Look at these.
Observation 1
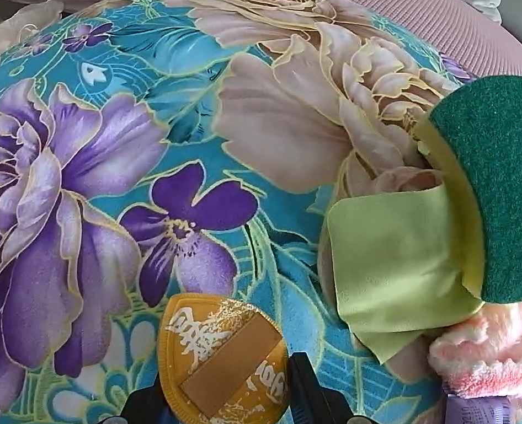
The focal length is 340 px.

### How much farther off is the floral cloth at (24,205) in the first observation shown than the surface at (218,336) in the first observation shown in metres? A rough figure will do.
0.05 m.

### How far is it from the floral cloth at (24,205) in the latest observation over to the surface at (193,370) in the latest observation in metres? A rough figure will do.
0.13 m.

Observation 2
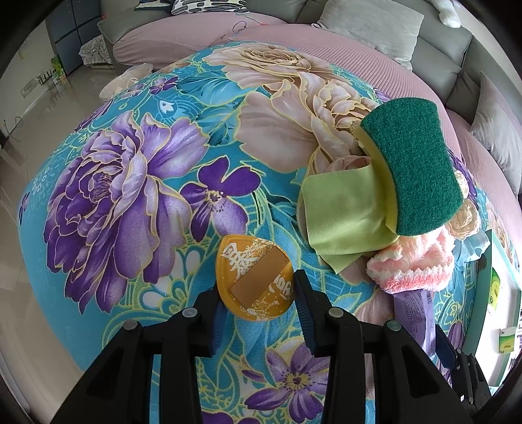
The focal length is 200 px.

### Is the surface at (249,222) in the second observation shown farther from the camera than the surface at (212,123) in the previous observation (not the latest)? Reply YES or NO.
NO.

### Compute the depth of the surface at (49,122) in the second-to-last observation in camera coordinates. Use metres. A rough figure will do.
0.18 m.

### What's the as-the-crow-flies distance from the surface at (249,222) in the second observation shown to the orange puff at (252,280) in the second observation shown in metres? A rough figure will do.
0.06 m.

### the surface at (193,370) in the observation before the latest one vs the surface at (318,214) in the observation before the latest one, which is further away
The surface at (318,214) in the observation before the latest one.

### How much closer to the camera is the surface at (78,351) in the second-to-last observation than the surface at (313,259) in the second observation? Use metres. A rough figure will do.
0.03 m.

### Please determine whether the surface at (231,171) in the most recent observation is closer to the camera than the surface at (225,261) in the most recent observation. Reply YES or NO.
NO.

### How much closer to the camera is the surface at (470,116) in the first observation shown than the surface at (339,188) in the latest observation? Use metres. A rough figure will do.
0.02 m.

